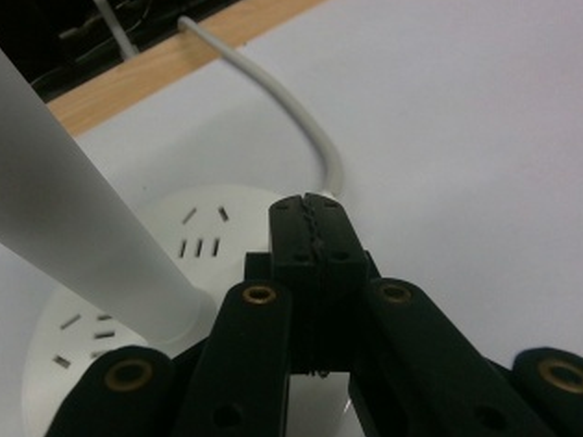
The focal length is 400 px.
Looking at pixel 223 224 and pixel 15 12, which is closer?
pixel 223 224

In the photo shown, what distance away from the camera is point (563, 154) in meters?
0.172

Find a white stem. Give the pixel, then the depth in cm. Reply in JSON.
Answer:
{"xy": [10, 169], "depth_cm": 6.0}

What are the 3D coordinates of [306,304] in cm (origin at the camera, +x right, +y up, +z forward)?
(0.3, -1.6, 7.6)

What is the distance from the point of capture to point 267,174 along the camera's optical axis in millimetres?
196

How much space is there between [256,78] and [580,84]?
16.2cm

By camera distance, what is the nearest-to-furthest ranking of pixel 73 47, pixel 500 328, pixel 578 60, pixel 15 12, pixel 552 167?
pixel 500 328
pixel 552 167
pixel 578 60
pixel 15 12
pixel 73 47

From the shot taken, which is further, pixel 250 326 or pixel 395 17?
pixel 395 17

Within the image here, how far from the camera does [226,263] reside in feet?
0.445

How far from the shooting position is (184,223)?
0.489 feet

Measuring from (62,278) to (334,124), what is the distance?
156mm

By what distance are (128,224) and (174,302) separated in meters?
0.030

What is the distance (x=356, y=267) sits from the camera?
7.4 centimetres

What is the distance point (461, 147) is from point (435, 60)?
0.064m

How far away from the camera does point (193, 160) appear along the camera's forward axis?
0.212 meters

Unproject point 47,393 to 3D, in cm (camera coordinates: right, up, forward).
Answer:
(-7.7, -5.5, 12.2)

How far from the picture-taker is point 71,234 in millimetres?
74

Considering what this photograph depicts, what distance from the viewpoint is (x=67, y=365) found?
0.411 feet
